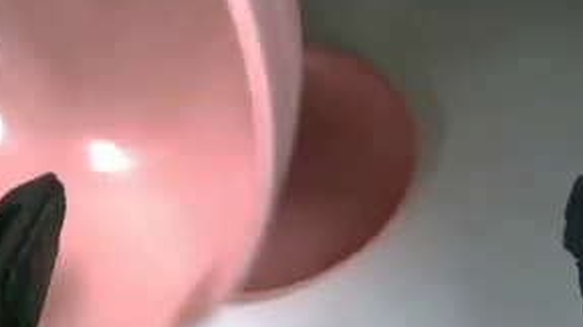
Question: The surface at [410, 305] and the surface at [477, 269]: distance?
Answer: ~3.3 cm

Question: does the surface at [529, 37] exceed 20 cm in distance from the camera
Reply YES or NO.
Answer: YES

Question: What's the depth of the surface at [477, 269] in this frame?
Answer: ~28.5 cm

